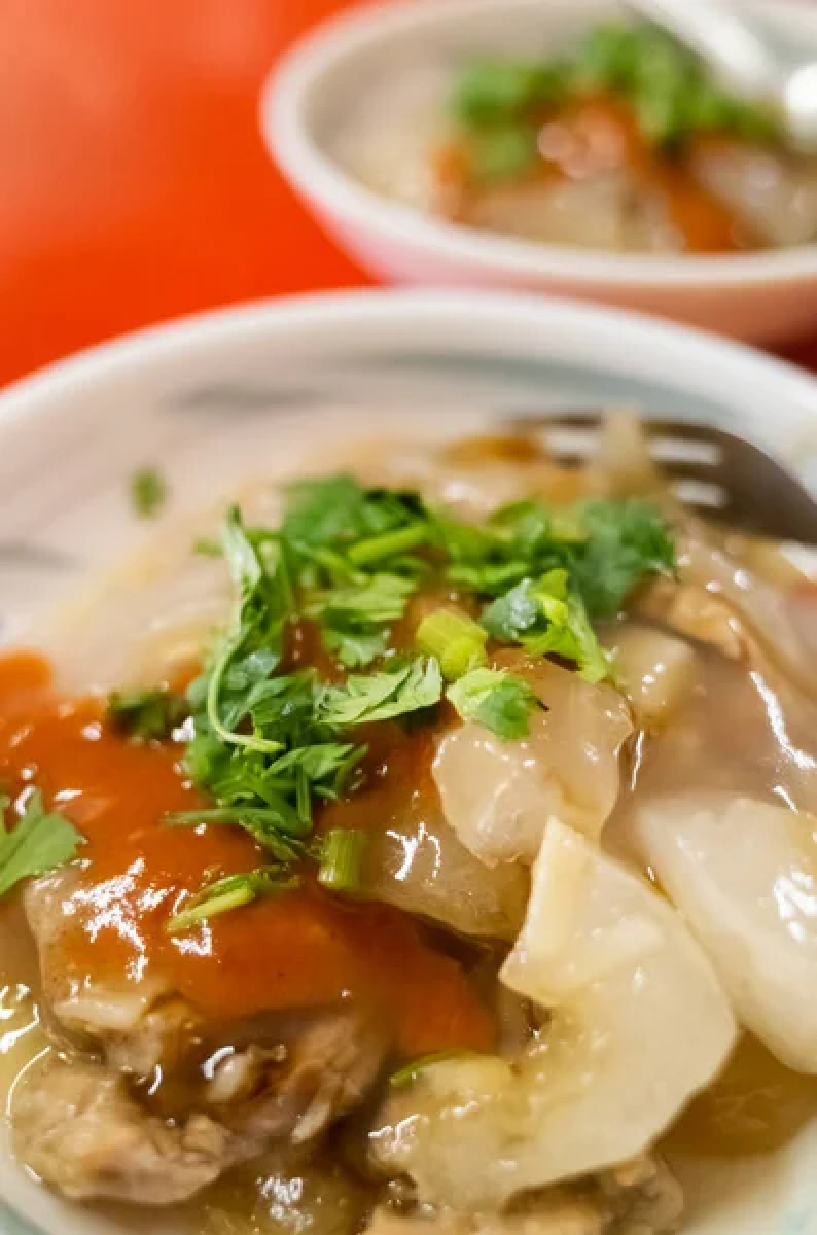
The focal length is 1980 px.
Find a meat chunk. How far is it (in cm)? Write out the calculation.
Location: (206, 1124)
Edges: (17, 1153), (379, 1067)
Apparent span = √((379 − 17)² + (1153 − 1067)²) = 372 px
Real span ≈ 4.2 cm
Distance from the camera = focal length × real span / apparent span = 1980 × 4.2 / 372 = 22.4 cm
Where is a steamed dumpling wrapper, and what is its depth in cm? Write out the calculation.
Location: (579, 1050)
Edges: (447, 1203), (669, 906)
Apparent span = √((669 − 447)² + (1203 − 906)²) = 371 px
Real span ≈ 4.2 cm
Distance from the camera = focal length × real span / apparent span = 1980 × 4.2 / 371 = 22.4 cm
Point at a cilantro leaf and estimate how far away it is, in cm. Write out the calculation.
Location: (229, 896)
Edges: (165, 923), (295, 875)
Apparent span = √((295 − 165)² + (923 − 875)²) = 139 px
Real span ≈ 1.6 cm
Distance from the camera = focal length × real span / apparent span = 1980 × 1.6 / 139 = 22.8 cm
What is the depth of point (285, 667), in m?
0.25
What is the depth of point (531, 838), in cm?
22.9
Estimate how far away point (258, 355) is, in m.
0.31
